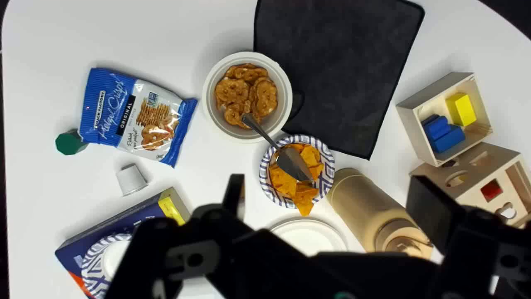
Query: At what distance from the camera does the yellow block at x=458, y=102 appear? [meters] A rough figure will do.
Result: 0.60 meters
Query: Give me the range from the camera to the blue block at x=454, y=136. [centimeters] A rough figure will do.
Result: 61 centimeters
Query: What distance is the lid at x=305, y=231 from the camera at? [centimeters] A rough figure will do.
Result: 65 centimeters
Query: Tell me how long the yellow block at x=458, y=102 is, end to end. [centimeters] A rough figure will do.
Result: 7 centimeters
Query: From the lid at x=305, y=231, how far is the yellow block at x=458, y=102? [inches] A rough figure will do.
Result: 16 inches
